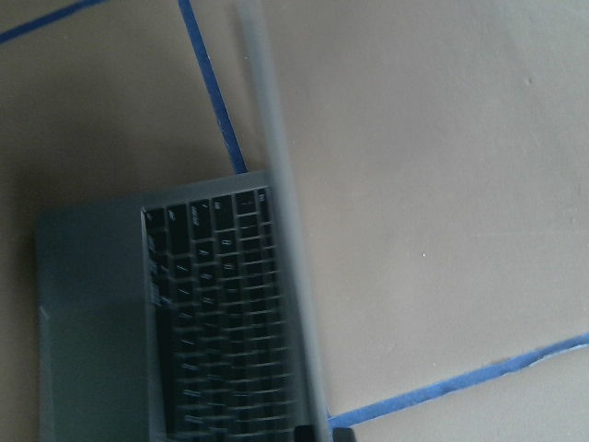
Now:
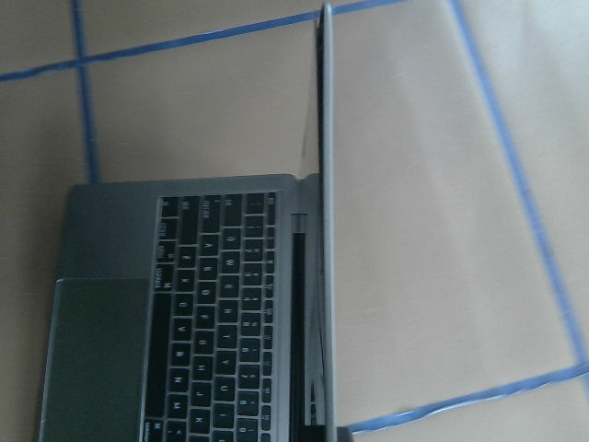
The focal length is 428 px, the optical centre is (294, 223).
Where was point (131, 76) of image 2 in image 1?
out of view
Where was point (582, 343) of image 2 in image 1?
out of view
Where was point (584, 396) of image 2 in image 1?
out of view
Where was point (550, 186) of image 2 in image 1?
out of view
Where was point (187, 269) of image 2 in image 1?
moved
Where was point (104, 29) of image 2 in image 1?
out of view
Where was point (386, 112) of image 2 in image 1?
out of view
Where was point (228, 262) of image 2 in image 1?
moved
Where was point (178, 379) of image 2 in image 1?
moved
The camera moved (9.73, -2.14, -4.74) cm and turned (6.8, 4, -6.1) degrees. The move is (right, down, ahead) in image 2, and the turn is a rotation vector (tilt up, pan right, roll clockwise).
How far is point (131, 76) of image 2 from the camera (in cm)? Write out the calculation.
Match in image 1: out of view, so can't triangulate
Depth ≈ 44.1 cm
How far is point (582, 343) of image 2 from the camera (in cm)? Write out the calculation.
Match in image 1: out of view, so can't triangulate
Depth ≈ 37.3 cm
